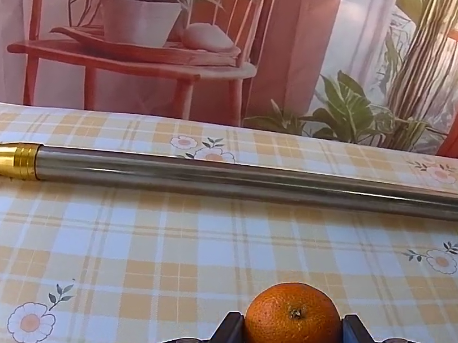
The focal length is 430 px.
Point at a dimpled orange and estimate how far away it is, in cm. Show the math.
Pixel: (292, 326)
Edges: (244, 330), (340, 330)
Size in the image = 340 - 244 = 96 px
True size ≈ 3.1 cm
Depth = focal length · true size / size in the image = 430 · 3.1 / 96 = 13.9 cm
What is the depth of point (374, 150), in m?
0.501
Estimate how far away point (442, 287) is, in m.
0.330
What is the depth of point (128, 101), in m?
0.716
